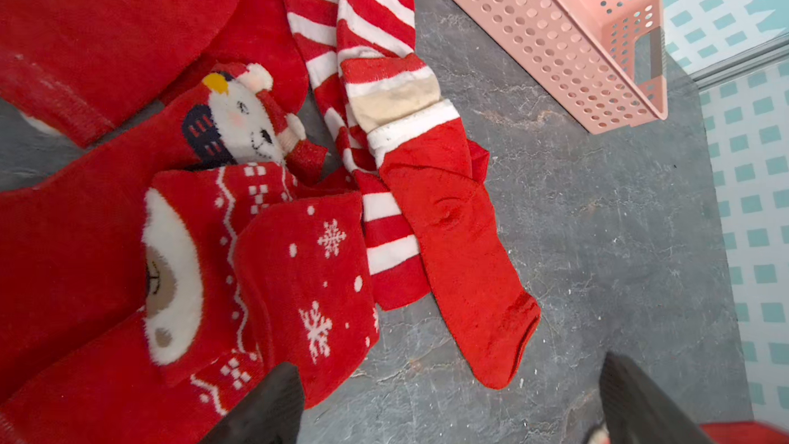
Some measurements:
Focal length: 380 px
Question: If a laser pointer held at the Santa sock @ (72, 32) put its dot on the snowflake sock @ (300, 248), in which direction across the image was it shining, left or right?
Answer: right

Question: If the snowflake sock @ (300, 248) is going to bump into the Santa sock @ (72, 32) by moving sideways, it has to move which way in the picture, right or left?
Answer: left

